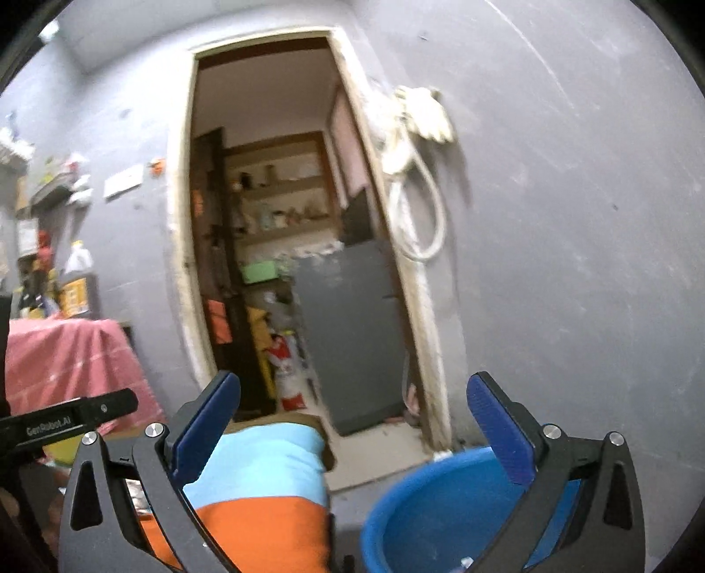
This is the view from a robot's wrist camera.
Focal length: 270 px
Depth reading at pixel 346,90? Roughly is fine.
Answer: around 908 millimeters
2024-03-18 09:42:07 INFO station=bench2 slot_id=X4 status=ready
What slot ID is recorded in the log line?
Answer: The recorded slot ID is X4.
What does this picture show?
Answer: A two-jawed gripper is held in a grey-walled room with a blue tub, a folded blue and orange cloth item, and an open doorway leading to a space with cluttered shelves.
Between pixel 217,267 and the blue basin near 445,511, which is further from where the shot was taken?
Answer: pixel 217,267
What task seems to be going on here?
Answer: The exact task isn't clear, but the open gripper is near a blue and orange cloth item and a blue tub, so it may be handling laundry.
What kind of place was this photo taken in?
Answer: A home interior with grey walls
